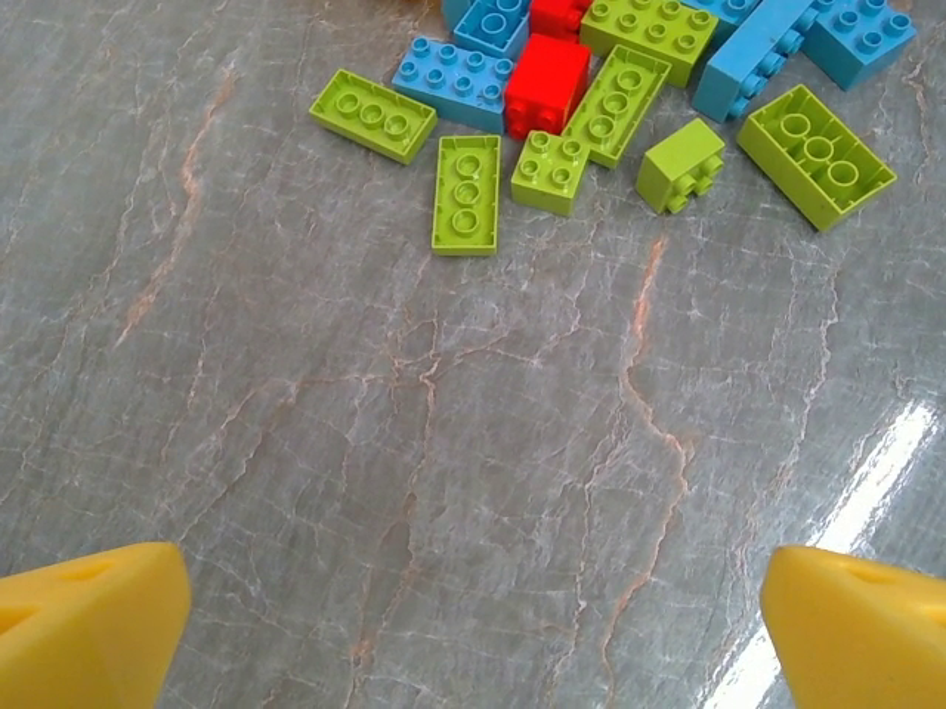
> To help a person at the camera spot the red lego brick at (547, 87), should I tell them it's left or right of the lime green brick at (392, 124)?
Right
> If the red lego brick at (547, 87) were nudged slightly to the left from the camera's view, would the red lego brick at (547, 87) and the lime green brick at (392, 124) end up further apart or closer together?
Closer together
